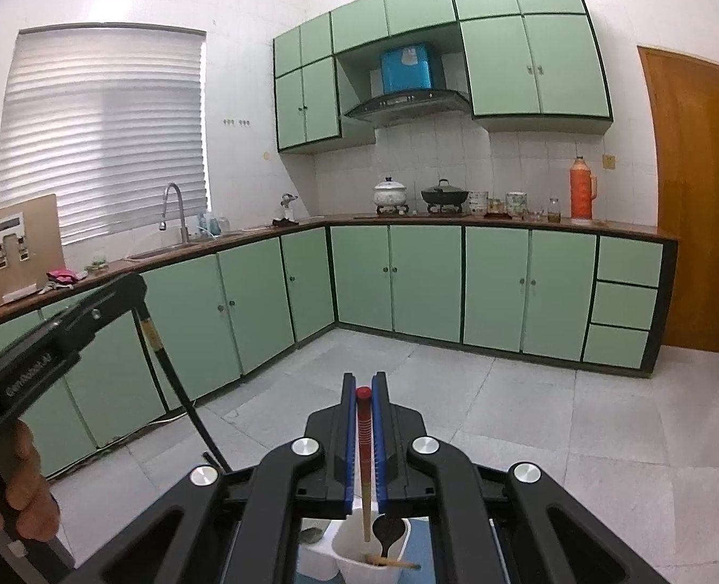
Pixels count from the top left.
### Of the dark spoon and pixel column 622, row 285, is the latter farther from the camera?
Yes.

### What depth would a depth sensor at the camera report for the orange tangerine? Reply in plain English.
I don't see any orange tangerine in this image.

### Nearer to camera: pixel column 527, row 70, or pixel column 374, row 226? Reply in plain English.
Closer: pixel column 527, row 70

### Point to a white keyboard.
The camera can't see the white keyboard from here.

